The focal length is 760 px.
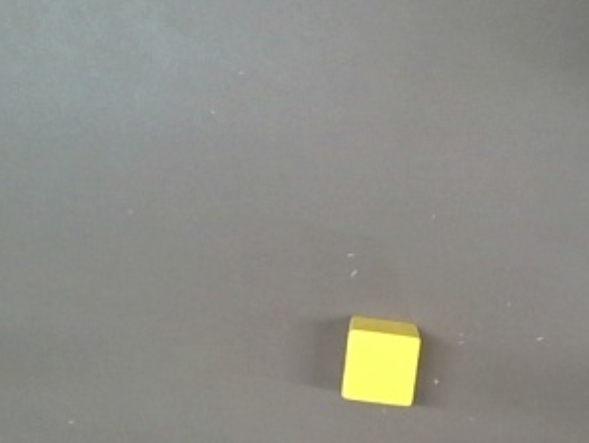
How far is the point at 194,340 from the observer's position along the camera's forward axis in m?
0.583

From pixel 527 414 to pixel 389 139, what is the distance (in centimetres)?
23.3

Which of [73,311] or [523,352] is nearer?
[523,352]

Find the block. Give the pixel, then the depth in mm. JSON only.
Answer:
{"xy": [383, 360], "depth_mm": 517}

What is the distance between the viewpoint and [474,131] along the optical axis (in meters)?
0.543

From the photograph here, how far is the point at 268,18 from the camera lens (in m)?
0.557

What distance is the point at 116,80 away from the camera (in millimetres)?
575

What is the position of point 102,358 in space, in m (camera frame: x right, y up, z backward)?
(-0.146, -0.105, -0.593)

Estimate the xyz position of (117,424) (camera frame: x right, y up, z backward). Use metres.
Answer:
(-0.136, -0.158, -0.596)

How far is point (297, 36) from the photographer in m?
0.555

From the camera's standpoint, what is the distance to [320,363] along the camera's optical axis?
1.875 ft

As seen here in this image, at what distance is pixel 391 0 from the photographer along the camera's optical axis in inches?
21.41

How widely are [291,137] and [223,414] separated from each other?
218 millimetres

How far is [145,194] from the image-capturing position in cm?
57.9

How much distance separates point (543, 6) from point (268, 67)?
20.1cm

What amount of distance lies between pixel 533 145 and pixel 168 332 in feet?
1.005

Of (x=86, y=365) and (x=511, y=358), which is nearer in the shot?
(x=511, y=358)
